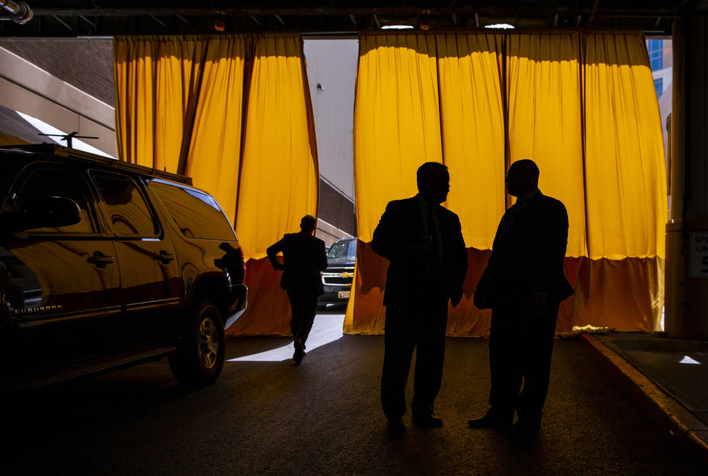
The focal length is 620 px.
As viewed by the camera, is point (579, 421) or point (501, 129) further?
point (501, 129)

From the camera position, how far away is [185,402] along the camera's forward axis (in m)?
5.43

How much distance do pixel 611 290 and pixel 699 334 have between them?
1457 millimetres

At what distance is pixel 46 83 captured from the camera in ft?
46.4

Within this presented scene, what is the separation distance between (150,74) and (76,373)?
25.5ft

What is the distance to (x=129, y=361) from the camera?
4762mm

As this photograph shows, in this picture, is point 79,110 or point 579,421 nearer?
point 579,421

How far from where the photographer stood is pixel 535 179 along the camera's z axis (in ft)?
14.5

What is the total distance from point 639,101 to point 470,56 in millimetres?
2828

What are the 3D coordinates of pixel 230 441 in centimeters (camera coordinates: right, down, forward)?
(-85, 140, 425)

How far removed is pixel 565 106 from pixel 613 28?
5.01 ft

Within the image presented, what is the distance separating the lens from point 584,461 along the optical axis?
3846mm

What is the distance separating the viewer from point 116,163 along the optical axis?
206 inches

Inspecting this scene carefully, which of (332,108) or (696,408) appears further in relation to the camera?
(332,108)

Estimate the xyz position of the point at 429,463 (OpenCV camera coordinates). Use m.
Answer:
(0.46, 1.37, 3.75)

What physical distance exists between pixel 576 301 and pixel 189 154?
684 centimetres

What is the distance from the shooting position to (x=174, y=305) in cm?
550

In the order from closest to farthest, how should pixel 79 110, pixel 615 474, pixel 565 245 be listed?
pixel 615 474, pixel 565 245, pixel 79 110

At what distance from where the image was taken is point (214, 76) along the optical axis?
10.6 m

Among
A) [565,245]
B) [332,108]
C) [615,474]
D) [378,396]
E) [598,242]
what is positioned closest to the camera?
[615,474]

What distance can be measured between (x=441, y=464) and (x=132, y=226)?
10.2 feet

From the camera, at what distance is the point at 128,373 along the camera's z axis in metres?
6.99

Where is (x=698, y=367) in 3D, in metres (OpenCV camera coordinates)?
(3.99, 1.49, 7.14)
